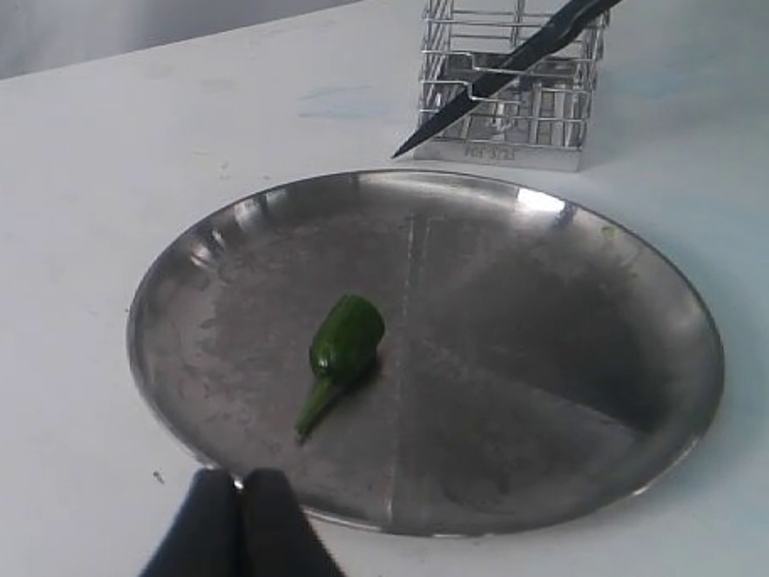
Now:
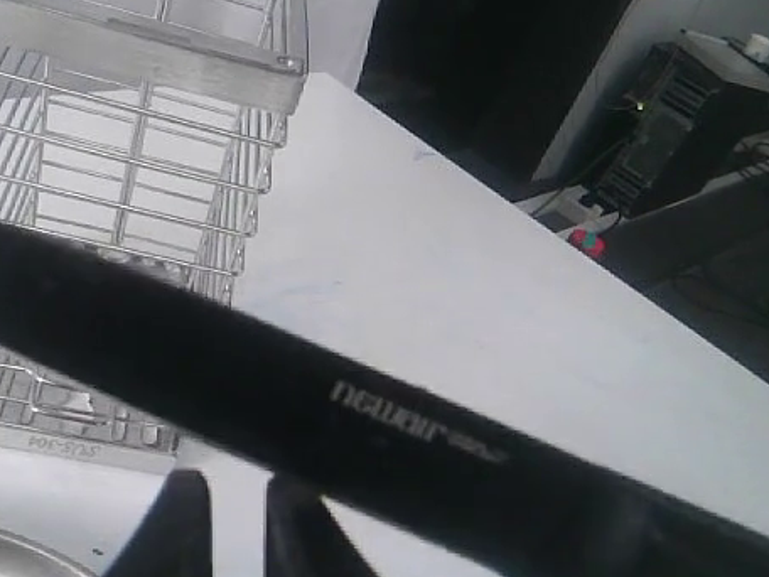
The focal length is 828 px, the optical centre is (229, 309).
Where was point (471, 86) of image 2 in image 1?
out of view
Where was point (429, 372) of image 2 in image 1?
out of view
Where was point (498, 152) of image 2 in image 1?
out of view
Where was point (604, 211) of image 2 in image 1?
out of view
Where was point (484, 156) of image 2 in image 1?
out of view
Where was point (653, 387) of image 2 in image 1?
out of view
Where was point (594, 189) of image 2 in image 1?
out of view
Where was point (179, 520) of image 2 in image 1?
on the gripper
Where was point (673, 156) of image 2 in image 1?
out of view
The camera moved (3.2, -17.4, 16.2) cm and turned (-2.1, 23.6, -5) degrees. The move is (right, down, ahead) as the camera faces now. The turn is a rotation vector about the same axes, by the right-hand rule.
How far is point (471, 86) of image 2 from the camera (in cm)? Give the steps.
Match in image 1: out of view, so can't triangulate
Estimated depth ≈ 209.5 cm
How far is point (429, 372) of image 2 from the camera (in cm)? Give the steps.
Match in image 1: out of view, so can't triangulate
Estimated depth ≈ 50.7 cm
